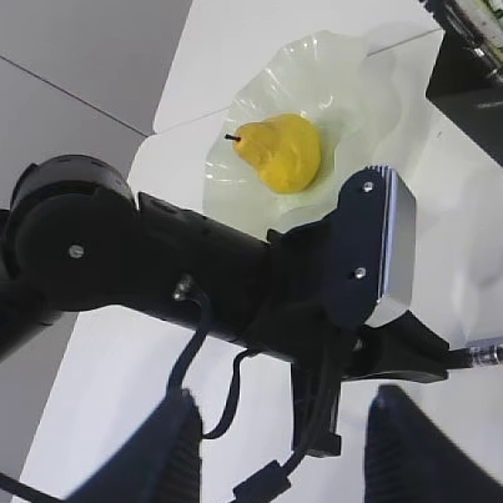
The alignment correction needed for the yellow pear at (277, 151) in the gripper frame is 0.8 cm right and 5.2 cm down.
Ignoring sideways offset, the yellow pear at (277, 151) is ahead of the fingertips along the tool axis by 44.6 cm.
